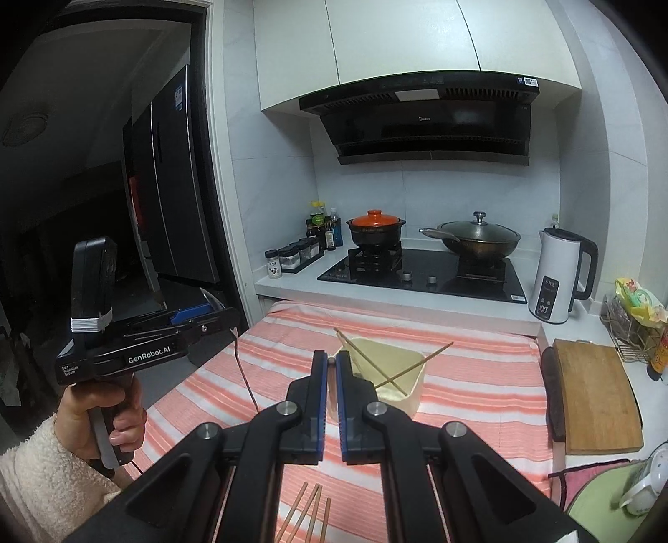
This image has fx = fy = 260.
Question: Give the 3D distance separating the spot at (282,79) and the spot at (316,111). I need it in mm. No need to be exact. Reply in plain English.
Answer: My estimate is 212 millimetres.

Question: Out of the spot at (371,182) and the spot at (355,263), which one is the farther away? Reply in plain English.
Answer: The spot at (371,182) is farther.

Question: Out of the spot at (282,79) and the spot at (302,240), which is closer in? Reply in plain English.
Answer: The spot at (282,79), I think.

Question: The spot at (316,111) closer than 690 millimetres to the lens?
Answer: no

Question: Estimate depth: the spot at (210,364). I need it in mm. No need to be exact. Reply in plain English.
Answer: 654 millimetres.

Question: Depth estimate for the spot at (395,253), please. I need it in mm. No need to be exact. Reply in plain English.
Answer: The spot at (395,253) sits about 1027 millimetres away.

